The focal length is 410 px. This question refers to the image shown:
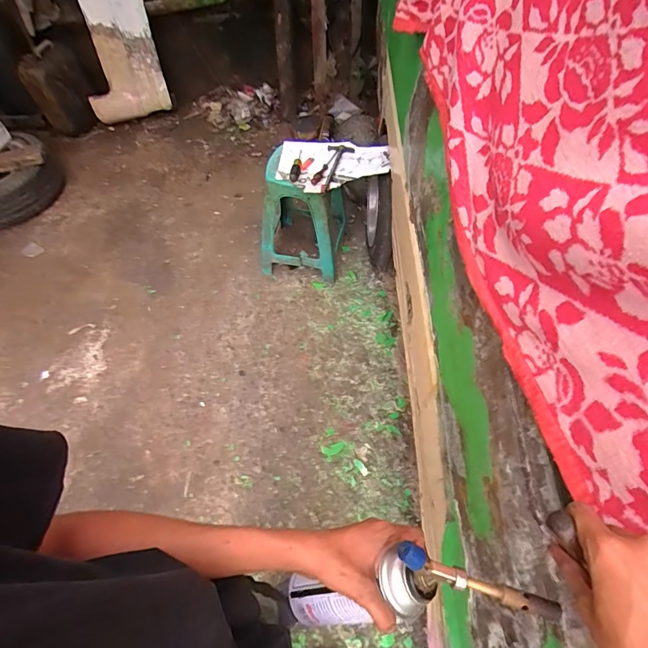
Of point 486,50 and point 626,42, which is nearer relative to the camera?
point 626,42

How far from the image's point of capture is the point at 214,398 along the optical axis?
148.1 centimetres

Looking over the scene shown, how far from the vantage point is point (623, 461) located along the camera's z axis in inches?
13.61

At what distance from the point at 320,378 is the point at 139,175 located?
1.434 meters

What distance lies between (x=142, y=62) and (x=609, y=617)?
265.5 cm

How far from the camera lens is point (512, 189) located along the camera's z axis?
51.3 centimetres

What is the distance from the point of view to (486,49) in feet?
2.051

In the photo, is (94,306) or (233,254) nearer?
(94,306)

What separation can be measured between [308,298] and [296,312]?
88 mm

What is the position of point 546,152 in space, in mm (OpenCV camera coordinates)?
(259, -200, 475)

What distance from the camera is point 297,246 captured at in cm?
182.9

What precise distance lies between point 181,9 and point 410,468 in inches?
93.69

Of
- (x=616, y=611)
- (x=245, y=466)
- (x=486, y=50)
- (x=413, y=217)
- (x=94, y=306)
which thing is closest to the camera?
(x=616, y=611)

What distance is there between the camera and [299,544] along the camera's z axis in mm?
399

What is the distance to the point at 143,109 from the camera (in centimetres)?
230.5

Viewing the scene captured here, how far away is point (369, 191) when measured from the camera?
1.738 m

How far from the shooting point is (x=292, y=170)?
1.421 metres

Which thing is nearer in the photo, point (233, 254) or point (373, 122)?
point (233, 254)

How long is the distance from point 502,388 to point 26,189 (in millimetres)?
2173

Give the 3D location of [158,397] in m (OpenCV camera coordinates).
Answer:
(-0.602, 0.266, 1.484)

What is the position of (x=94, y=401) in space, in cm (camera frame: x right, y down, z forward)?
(-83.2, 28.1, 147.5)

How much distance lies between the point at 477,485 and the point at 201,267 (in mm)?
1481

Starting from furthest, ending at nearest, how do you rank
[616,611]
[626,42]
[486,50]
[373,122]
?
[373,122], [486,50], [626,42], [616,611]
